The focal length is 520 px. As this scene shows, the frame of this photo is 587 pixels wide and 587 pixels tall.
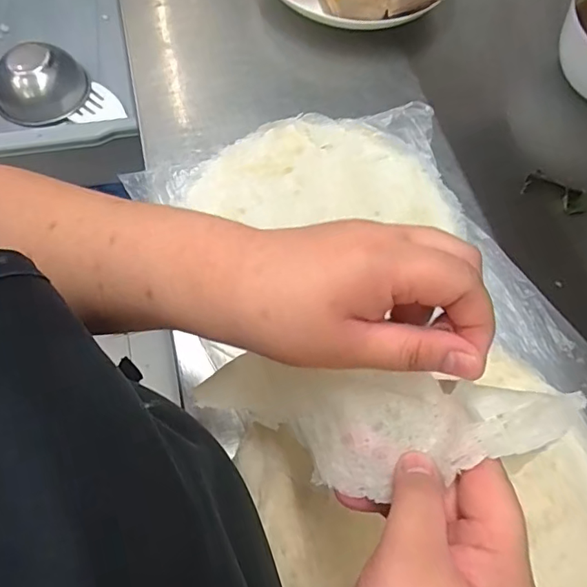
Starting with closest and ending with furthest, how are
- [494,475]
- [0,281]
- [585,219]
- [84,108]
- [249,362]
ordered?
[0,281], [494,475], [249,362], [585,219], [84,108]

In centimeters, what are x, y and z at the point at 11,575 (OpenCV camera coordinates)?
(-8.7, 8.6, 15.8)

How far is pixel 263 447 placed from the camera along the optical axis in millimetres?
380

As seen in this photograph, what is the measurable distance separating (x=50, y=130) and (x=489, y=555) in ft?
2.216

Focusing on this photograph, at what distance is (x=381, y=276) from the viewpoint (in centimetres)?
21.9

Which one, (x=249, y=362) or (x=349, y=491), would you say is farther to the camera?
(x=249, y=362)

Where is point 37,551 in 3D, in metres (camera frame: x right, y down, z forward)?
(-0.083, 0.083, 0.166)

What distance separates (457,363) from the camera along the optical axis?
0.227 meters

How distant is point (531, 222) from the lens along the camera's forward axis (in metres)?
0.566

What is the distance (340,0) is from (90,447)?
57.4 cm

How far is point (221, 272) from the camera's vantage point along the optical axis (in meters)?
0.238

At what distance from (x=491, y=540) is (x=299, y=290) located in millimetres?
122

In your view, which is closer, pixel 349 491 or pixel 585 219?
pixel 349 491

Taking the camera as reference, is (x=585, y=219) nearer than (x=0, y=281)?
No

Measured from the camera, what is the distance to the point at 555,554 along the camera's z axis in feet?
1.220

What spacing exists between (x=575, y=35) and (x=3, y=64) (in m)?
0.851

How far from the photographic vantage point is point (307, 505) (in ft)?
1.208

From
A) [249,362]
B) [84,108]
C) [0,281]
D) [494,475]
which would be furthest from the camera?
[84,108]

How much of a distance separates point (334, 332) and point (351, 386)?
53mm

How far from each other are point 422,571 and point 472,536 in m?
0.033

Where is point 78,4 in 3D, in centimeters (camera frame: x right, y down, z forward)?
(-42.7, -57.4, 96.8)

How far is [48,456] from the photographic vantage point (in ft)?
0.585

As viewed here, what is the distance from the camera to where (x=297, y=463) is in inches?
14.82
